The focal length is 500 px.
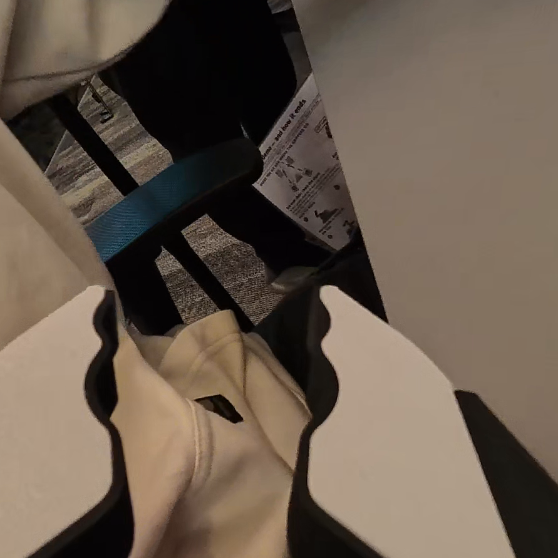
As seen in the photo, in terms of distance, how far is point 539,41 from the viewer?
0.262 metres

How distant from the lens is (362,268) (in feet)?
1.285

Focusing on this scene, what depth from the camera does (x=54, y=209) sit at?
0.284 metres

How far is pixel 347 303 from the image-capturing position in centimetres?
11.9

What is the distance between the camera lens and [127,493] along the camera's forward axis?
0.068m

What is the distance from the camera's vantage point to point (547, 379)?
0.478ft

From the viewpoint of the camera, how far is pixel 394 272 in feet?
0.655

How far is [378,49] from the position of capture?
1.118 ft
